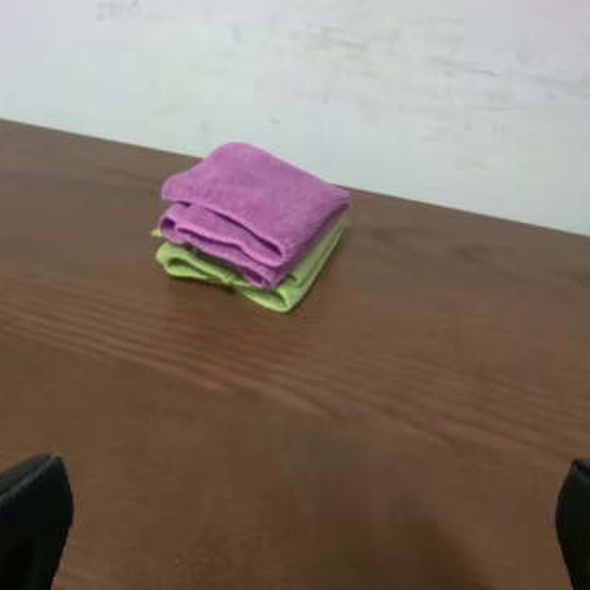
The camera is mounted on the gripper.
**Question:** Which side edge of the image, right or left, would the green cloth at 187,264 reach if pushed sideways along the longest route out?
A) left B) right
**Answer:** B

**Question:** Which side of the image, right or left, is nearer to the green cloth at 187,264?
A) right B) left
**Answer:** B

